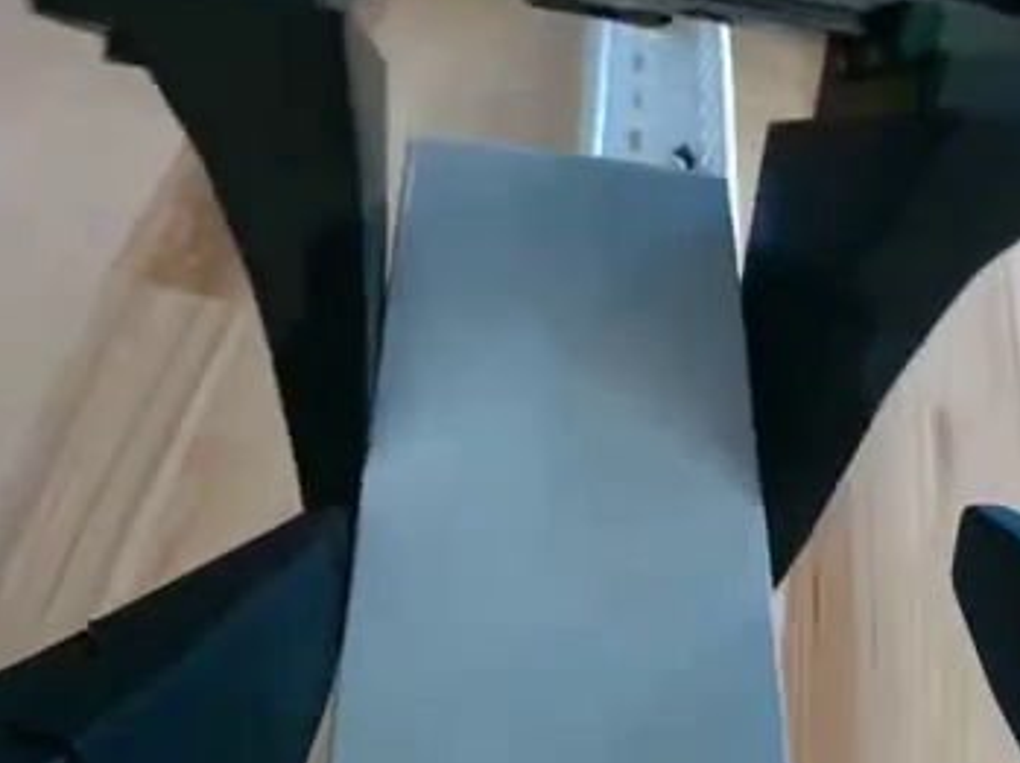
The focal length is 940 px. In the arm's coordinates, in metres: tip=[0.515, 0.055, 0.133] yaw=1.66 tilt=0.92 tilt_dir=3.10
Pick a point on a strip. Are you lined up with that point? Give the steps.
Strip: pixel (559, 401)
Spot straight below the gripper: (692, 554)
Offset right in the picture ≈ -0.017 m
Offset up in the picture ≈ 0.016 m
Picture right, in the arm's axes = (cos(yaw), sin(yaw)) = (cos(1.66), sin(1.66)) = (-0.089, 0.996)
Picture up, in the arm's axes = (-sin(yaw), cos(yaw)) = (-0.996, -0.089)
Move = offset right × picture right + offset up × picture up = -0.017 × (-0.089, 0.996) + 0.016 × (-0.996, -0.089) = (-0.014, -0.018) m
Target = tip + move = (0.515, 0.055) + (-0.014, -0.018) = (0.501, 0.037) m
Distance to move = √((-0.014)² + (-0.018)²) = 0.023 m
Lined up (within 0.02 m)? 0.023 ≥ 0.02, so no
